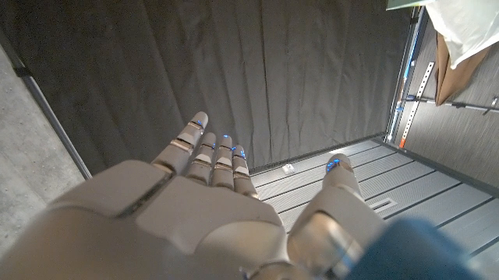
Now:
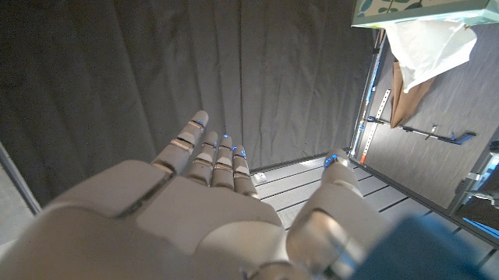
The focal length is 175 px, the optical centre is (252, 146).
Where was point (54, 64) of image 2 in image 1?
[108, 81]
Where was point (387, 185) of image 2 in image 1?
[434, 170]
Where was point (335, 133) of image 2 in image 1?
[368, 117]
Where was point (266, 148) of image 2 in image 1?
[294, 138]
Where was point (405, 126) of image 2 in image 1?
[454, 102]
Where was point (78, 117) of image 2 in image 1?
[129, 125]
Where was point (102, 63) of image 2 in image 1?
[144, 75]
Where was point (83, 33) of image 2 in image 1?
[127, 51]
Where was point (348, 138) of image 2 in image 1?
[383, 122]
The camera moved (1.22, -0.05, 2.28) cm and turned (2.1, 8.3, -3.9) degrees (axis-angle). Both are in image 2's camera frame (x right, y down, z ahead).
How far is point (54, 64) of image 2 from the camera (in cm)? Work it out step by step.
Match in image 1: (108, 81)
Lens distortion: small, but non-square pixels can throw off triangulation
Estimated depth ≈ 49.4 cm
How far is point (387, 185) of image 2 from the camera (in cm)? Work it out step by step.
Match in image 1: (434, 170)
Lens distortion: small
Without the rotation = (434, 170) rotated by (-2.1, -8.3, 3.9) degrees = (387, 183)
Disparity in y = 183 - 185 = -2 px, too small to triangulate
Estimated depth ≈ 195.0 cm
